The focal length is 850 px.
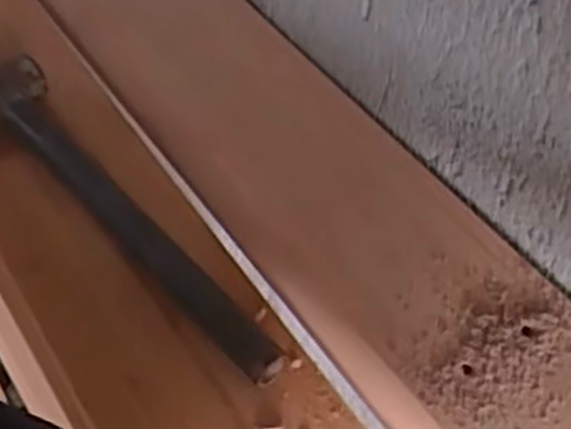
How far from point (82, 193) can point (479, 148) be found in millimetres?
229

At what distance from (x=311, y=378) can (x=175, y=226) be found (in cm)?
11.6

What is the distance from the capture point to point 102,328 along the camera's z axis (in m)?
0.46

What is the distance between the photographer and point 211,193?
1.693ft

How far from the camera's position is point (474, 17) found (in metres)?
0.42

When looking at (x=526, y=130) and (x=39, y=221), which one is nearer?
(x=526, y=130)

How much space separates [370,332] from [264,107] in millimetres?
166

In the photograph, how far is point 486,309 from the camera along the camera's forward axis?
442mm

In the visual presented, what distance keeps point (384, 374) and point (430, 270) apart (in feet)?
0.22

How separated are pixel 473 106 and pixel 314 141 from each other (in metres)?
0.11

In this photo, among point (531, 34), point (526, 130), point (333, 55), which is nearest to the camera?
point (531, 34)

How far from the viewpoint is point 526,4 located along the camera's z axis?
381mm

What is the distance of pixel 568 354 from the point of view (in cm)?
42.8

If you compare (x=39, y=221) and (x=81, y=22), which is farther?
(x=81, y=22)

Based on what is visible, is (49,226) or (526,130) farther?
(49,226)

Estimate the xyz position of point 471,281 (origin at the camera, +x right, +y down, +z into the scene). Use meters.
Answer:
(0.100, 0.036, 0.455)

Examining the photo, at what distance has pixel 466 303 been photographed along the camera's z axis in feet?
1.46

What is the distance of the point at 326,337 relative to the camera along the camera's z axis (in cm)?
46.1

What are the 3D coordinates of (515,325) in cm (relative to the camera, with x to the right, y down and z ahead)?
(11.8, 5.7, 43.6)

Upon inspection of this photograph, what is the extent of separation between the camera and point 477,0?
40.9 centimetres

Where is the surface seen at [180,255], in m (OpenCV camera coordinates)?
(-0.057, 0.022, 0.470)

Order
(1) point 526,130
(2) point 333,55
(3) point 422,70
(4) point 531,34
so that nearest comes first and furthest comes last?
1. (4) point 531,34
2. (1) point 526,130
3. (3) point 422,70
4. (2) point 333,55

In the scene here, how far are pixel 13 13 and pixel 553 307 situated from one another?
0.44 meters
